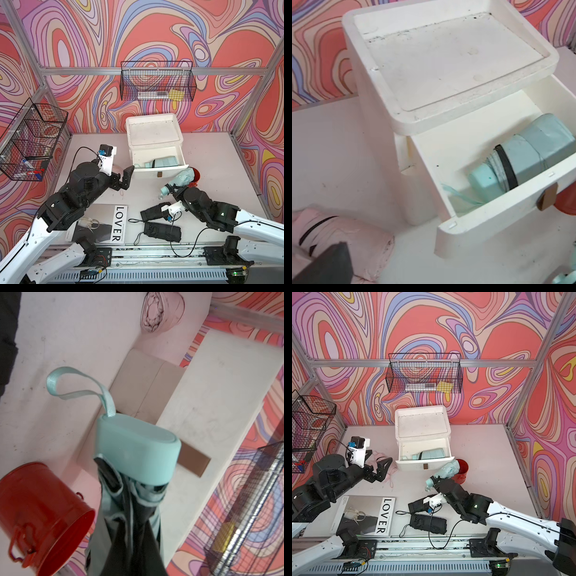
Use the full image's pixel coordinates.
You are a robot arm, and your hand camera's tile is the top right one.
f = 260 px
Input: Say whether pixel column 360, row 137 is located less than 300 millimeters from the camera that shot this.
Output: nope
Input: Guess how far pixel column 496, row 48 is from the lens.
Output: about 389 millimeters
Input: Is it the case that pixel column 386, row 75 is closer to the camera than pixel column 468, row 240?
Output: nope
